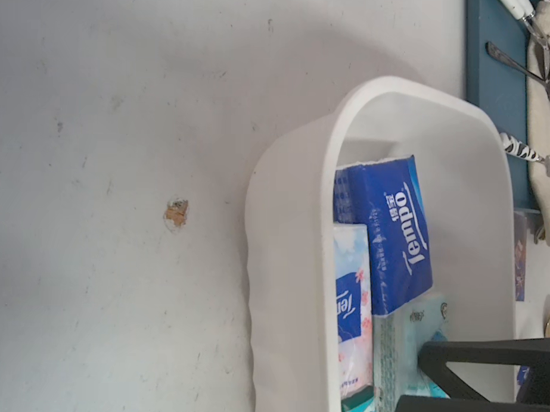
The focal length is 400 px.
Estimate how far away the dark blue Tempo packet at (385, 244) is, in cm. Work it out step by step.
True size: about 7.3 cm
Endpoints: (368, 163), (398, 306)
Size in the image = sqrt((398 - 368)^2 + (306 - 163)^2) = 146 px
Distance from the camera = focal length * true size / size in the image = 400 * 7.3 / 146 = 20.0 cm
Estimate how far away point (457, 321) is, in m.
0.268
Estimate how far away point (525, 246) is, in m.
0.411
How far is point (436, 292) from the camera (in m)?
0.271
